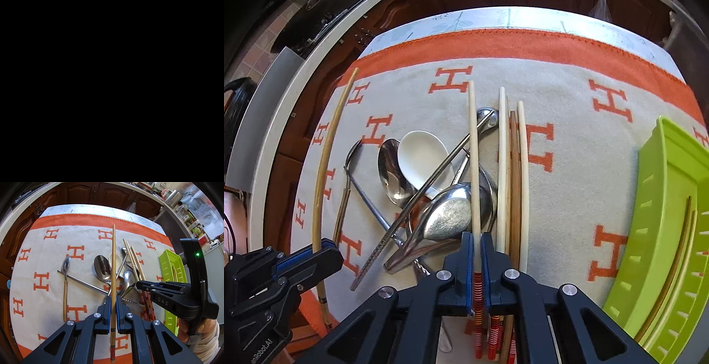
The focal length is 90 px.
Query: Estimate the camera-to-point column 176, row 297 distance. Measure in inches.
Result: 3.5 inches
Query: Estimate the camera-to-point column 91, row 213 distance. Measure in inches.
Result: 10.7 inches
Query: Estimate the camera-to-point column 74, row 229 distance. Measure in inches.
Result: 8.7 inches
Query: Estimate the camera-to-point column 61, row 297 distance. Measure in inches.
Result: 6.3 inches
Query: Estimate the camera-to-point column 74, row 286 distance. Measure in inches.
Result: 7.0 inches
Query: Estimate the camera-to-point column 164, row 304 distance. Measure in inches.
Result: 3.9 inches
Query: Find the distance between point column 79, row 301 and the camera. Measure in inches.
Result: 6.7 inches
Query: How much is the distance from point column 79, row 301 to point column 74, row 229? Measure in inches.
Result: 8.3 inches
